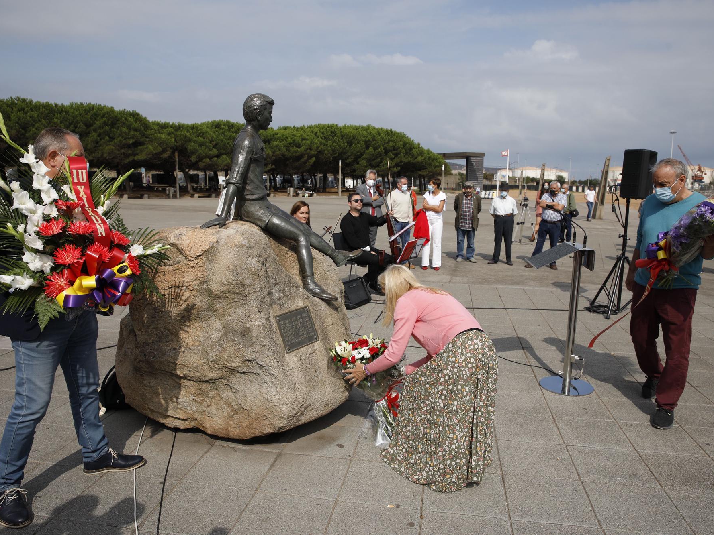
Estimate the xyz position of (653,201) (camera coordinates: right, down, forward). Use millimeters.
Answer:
(2492, -554, 4260)

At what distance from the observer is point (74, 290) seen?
2.59 metres

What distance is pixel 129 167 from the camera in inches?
1555

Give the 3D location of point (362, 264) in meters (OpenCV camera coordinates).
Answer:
(0.09, -0.05, 8.30)

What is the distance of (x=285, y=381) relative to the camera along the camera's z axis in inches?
138

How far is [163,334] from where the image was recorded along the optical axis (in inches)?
141

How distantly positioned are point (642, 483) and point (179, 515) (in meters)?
2.86

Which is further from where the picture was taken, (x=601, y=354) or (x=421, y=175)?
(x=421, y=175)

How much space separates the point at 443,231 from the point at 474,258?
697cm

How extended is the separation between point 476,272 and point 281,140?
40.5 metres

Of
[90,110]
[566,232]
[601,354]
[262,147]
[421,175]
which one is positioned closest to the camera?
[262,147]

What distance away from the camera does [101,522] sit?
2.82 m

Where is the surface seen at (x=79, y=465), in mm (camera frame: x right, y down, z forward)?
(-1823, 1303, 3367)

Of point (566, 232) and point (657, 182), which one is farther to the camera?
point (566, 232)

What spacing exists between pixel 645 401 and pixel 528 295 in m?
4.44

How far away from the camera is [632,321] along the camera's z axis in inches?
173

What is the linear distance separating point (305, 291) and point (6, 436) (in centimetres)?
209

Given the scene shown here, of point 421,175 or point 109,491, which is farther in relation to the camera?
point 421,175

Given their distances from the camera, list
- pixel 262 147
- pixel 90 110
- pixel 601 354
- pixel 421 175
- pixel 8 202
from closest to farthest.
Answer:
pixel 8 202, pixel 262 147, pixel 601 354, pixel 90 110, pixel 421 175

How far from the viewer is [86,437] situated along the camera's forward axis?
3.19 meters

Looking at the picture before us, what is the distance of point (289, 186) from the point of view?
50.7m

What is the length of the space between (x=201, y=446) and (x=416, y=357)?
2625mm

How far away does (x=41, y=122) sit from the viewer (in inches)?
1304
